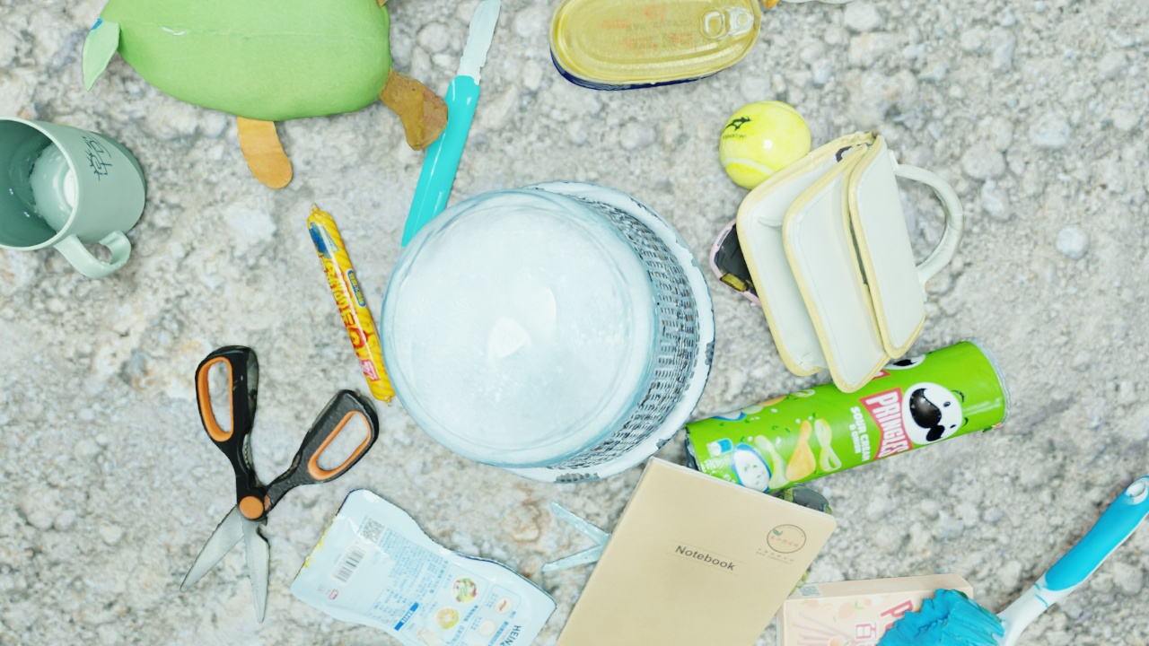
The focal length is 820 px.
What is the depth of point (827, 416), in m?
0.593
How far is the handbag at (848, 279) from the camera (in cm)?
59.2
